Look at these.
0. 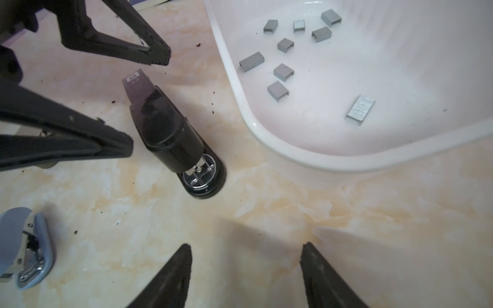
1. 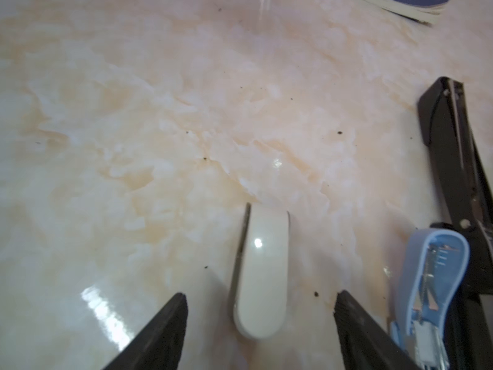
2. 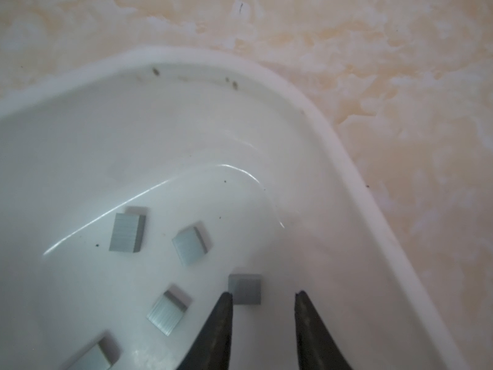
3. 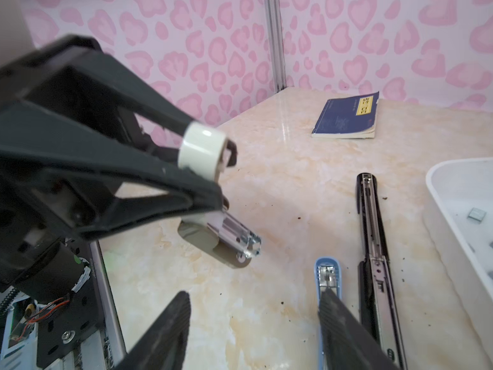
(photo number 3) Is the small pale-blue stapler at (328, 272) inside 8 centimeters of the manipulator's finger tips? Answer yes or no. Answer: no
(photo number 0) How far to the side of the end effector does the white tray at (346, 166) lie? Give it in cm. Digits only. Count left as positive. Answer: -4.0
